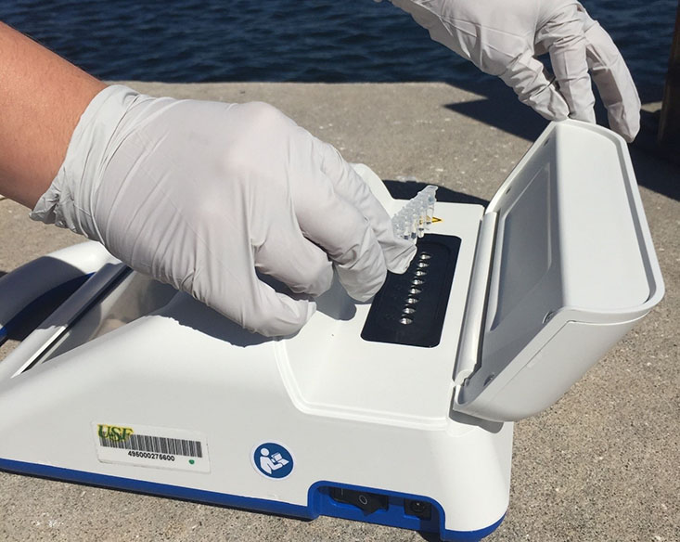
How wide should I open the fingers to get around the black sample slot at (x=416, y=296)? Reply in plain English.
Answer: Around 4 centimeters, I'd say.
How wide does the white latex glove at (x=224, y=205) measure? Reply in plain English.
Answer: The white latex glove at (x=224, y=205): about 9 centimeters.
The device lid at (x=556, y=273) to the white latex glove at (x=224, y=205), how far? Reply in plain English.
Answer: 15 centimeters
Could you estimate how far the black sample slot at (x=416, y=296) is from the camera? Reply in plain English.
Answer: Looks like 59 centimeters.
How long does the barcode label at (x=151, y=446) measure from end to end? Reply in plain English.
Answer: Best guess, 6 centimeters.
